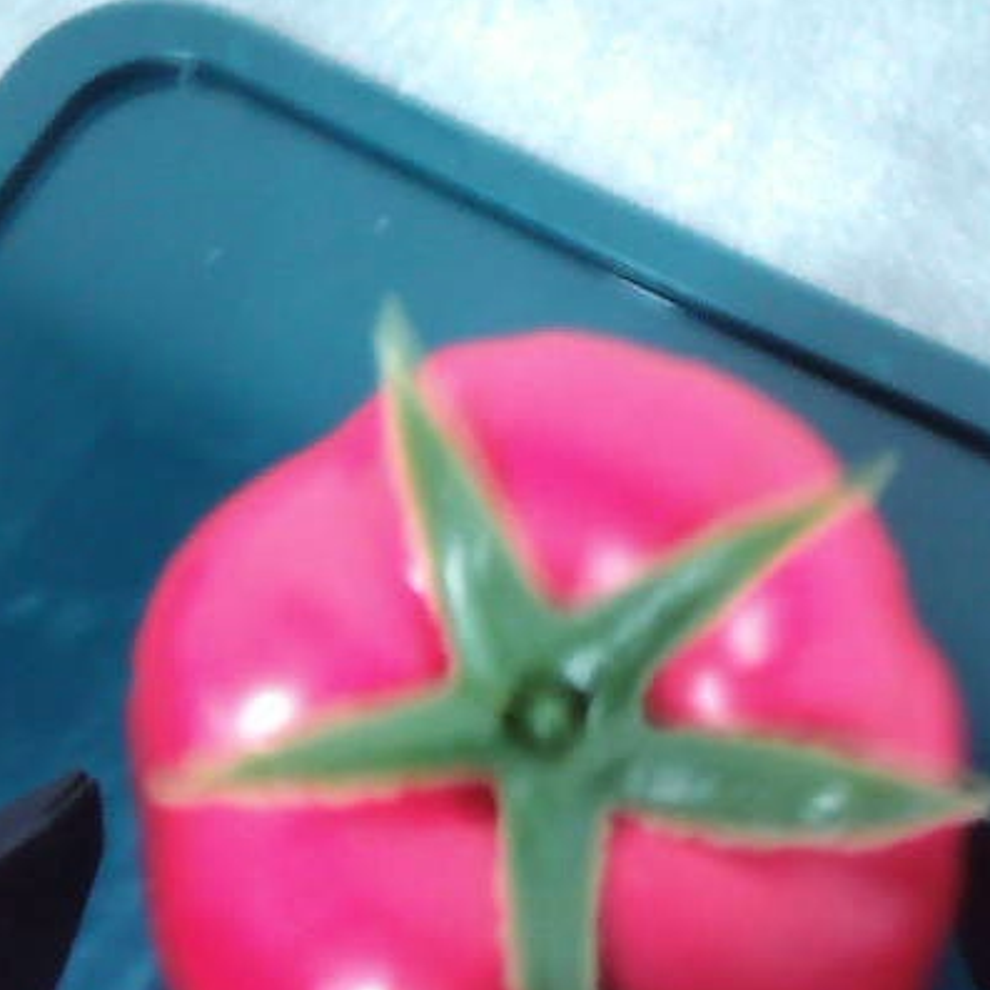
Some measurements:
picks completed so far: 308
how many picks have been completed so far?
308 picks
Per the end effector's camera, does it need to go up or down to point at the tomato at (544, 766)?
Up.
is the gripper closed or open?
it's open, with a jaw showing on either side.
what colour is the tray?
dark teal blue
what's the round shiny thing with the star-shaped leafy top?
a tomato
